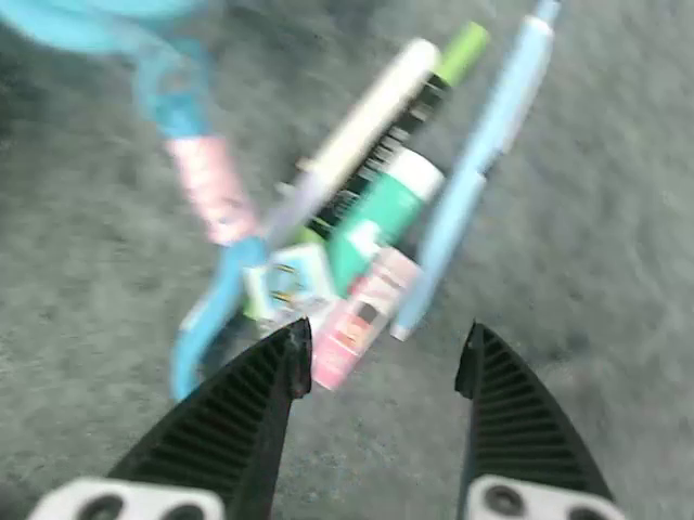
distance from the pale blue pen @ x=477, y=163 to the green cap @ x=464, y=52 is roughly 4.2cm
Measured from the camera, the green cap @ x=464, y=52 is 18.8cm away.
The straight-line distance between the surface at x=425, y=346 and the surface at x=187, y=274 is 10.1cm.
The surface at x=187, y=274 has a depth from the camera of 19.0cm.
